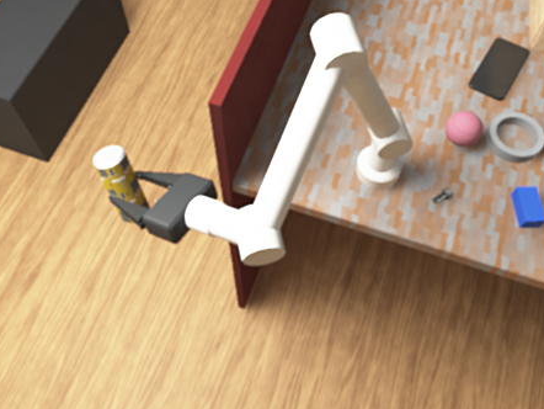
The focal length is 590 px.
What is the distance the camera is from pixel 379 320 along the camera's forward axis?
176.4 cm

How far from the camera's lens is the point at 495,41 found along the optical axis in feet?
4.09

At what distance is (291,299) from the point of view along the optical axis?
5.868 feet

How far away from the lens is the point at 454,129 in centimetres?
109.4

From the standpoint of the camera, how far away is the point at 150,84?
2.15m

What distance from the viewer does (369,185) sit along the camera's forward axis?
3.570 ft

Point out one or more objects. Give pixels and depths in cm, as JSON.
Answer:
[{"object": "phone", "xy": [499, 69], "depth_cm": 121.3}, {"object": "block", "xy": [528, 207], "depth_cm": 104.9}]
